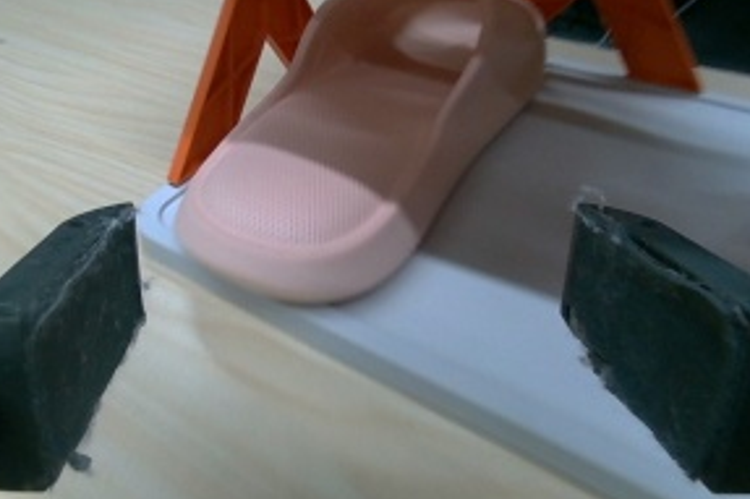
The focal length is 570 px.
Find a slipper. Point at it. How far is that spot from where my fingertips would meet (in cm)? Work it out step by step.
Where the fingertips would meet: pixel (347, 228), depth ≈ 11.2 cm
Slipper: pixel (320, 189), depth ≈ 20.3 cm
Forward = object depth − fingertip depth = 20.3 − 11.2 = 9.1 cm
Right of the fingertips ≈ -0.2 cm
Down from the fingertips ≈ -0.9 cm
Distance = √(forward² + right² + down²) = √(9.1² + (-0.2)² + (-0.9)²) = 9.1 cm
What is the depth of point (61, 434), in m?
0.070
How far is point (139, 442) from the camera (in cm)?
17.2
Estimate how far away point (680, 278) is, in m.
0.071
